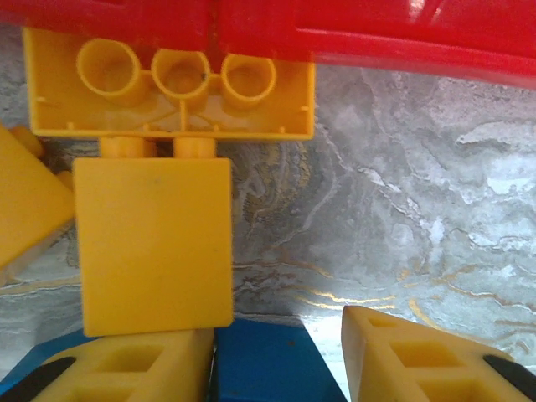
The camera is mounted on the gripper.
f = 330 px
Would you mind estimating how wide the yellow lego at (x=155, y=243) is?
~31 millimeters
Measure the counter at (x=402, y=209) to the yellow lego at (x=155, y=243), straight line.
~84 millimeters
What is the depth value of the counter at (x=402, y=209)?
~115 millimeters
